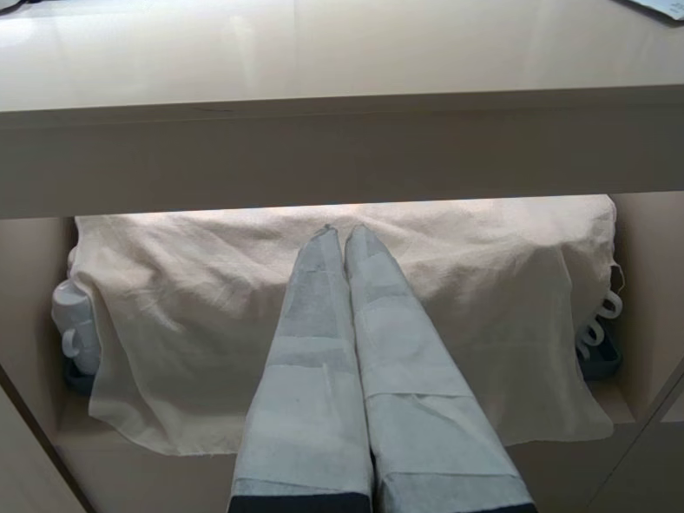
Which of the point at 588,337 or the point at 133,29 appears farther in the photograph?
the point at 588,337

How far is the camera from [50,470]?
2.390 feet

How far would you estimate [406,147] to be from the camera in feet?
1.49

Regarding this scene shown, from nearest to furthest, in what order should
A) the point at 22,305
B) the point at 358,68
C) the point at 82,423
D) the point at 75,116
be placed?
the point at 75,116
the point at 358,68
the point at 22,305
the point at 82,423

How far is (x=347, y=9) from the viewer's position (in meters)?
0.57

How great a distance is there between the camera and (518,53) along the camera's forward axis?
0.48 meters

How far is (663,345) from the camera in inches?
28.77

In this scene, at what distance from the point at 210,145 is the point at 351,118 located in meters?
0.11

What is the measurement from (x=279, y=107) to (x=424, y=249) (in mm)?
388

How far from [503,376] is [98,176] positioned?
1.852 feet

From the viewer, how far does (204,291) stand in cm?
72.7

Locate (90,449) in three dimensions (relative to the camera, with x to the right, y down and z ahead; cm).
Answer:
(-34.5, 26.5, 73.4)

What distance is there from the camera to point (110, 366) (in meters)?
0.73

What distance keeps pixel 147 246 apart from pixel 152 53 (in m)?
0.31

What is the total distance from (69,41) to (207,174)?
20.2 cm

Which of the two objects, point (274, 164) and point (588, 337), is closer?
point (274, 164)

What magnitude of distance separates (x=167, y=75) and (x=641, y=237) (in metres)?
0.62

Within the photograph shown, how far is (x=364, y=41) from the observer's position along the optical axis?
0.50 meters

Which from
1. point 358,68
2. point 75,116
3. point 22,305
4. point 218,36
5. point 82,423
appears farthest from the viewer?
point 82,423

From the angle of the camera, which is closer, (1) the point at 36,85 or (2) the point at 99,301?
(1) the point at 36,85

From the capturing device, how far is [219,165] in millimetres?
450

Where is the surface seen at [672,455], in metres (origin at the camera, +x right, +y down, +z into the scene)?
(0.484, 0.294, 0.855)

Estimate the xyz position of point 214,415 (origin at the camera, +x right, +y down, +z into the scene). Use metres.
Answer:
(-0.177, 0.220, 0.759)
